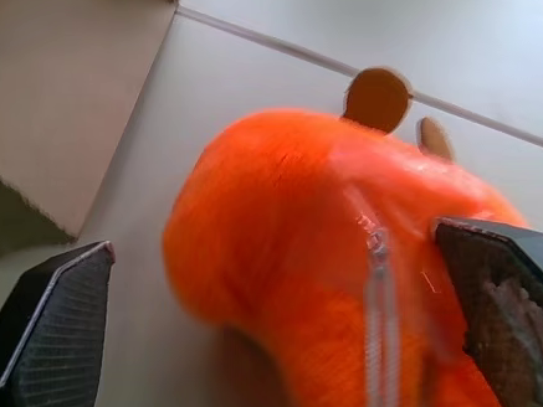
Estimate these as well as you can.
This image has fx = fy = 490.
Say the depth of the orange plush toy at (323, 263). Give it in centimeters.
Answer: Around 10.4 cm
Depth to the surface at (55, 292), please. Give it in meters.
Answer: Around 0.073 m
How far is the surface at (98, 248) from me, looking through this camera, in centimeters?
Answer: Around 9.9 cm
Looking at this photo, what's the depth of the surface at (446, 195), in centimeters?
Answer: Around 11.2 cm
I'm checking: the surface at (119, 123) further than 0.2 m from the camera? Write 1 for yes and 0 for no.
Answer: 0
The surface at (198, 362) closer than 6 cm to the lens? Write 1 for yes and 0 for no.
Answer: 0
